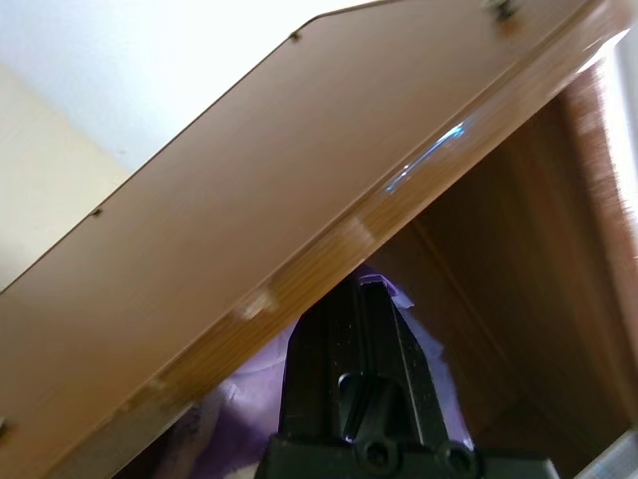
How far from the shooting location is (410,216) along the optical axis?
0.223 ft

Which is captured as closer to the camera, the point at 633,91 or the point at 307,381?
the point at 307,381

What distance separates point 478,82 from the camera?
0.214 feet

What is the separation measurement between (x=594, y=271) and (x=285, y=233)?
9.9 centimetres

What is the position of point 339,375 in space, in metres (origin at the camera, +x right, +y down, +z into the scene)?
(0.003, 0.023, 0.066)

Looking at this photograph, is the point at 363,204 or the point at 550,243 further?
the point at 550,243

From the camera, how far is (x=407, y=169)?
63 millimetres

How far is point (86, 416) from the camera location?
2.58 inches

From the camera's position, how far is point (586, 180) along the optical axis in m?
0.091

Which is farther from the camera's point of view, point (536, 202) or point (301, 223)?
point (536, 202)

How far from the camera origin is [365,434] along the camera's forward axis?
0.206 ft

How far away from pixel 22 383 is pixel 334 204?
83 mm

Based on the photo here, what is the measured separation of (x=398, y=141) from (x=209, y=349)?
0.047 metres

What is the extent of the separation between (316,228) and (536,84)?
0.145ft

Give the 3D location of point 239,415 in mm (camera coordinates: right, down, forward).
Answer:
(-19, 42, 94)

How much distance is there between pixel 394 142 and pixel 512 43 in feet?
0.088

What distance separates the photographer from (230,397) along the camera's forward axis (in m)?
0.096

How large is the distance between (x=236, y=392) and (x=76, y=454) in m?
0.039

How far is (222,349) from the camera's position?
0.064m

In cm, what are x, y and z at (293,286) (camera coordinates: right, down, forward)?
(-0.4, 0.7, 6.3)

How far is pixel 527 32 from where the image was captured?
2.62 inches
